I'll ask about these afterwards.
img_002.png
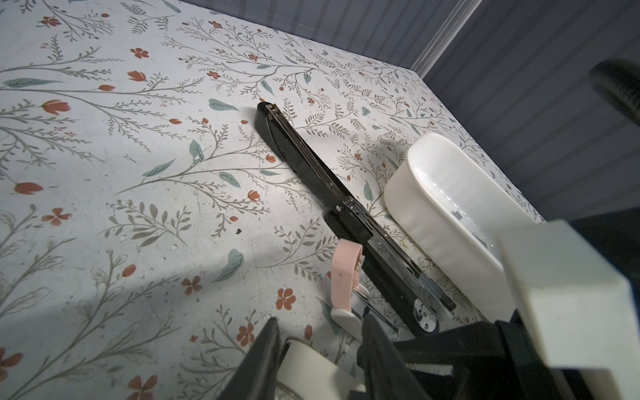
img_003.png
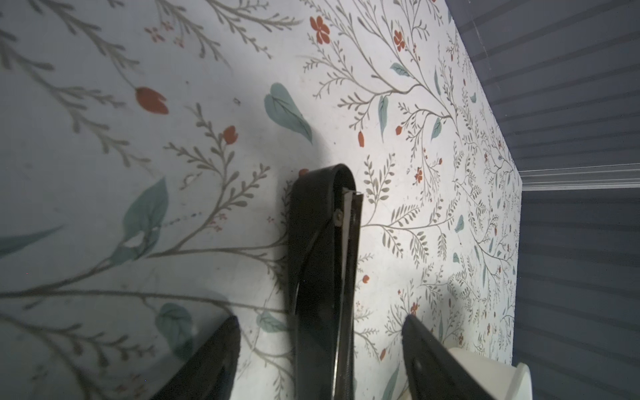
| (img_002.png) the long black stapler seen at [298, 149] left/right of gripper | left |
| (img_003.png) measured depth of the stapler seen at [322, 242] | 10 centimetres |
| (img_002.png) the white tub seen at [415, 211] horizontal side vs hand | right |
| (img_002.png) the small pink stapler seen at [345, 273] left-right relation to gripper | right |
